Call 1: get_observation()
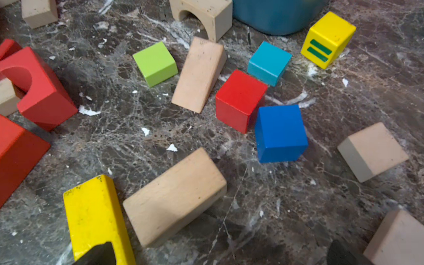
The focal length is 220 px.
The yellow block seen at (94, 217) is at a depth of 15cm.
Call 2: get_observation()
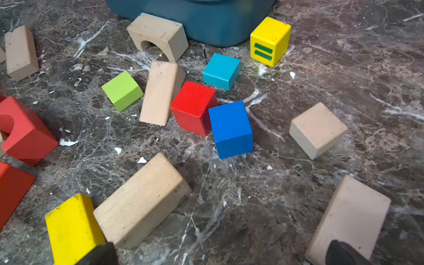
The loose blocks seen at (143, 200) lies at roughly 15cm from the camera.
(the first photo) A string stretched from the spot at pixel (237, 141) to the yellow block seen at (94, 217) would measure 11cm.
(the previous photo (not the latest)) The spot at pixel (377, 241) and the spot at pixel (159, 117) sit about 18cm from each other.
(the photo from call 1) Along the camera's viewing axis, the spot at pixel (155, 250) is 15cm out.
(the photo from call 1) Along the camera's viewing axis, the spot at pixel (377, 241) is 14cm out.
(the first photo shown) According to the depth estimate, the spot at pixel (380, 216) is 15cm from the camera.
